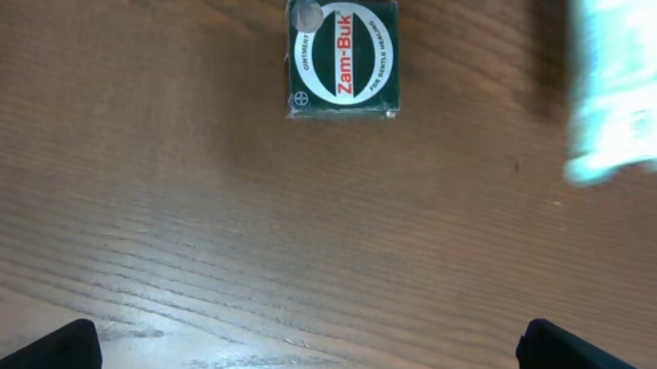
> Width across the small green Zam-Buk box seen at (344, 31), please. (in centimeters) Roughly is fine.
Roughly 6 cm.
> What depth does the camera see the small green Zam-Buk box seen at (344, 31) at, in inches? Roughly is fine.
Roughly 9 in.
